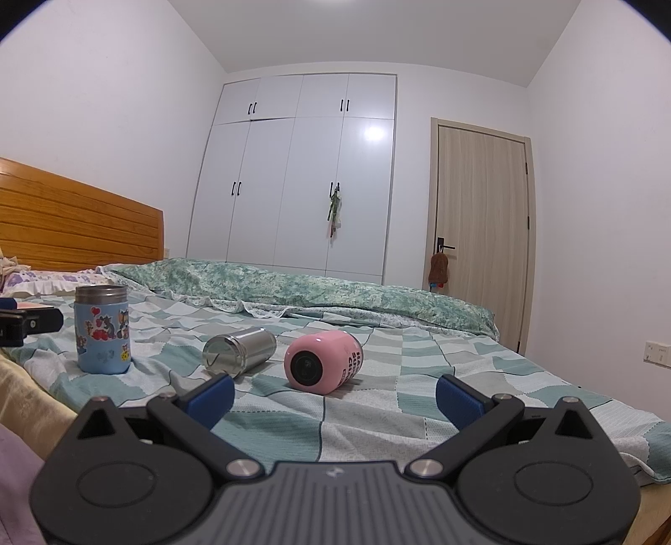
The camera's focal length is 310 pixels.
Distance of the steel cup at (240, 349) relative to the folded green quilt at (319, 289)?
81cm
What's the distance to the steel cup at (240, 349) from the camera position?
42cm
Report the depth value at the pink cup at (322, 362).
38cm
